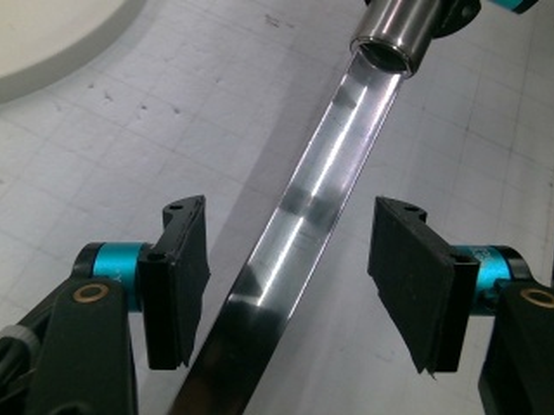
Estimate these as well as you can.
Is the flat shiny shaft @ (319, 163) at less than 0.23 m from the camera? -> yes
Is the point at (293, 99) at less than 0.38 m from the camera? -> yes
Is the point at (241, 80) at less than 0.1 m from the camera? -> no
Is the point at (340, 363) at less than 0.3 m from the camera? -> yes
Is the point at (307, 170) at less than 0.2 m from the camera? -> yes
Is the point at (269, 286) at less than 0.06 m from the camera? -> no
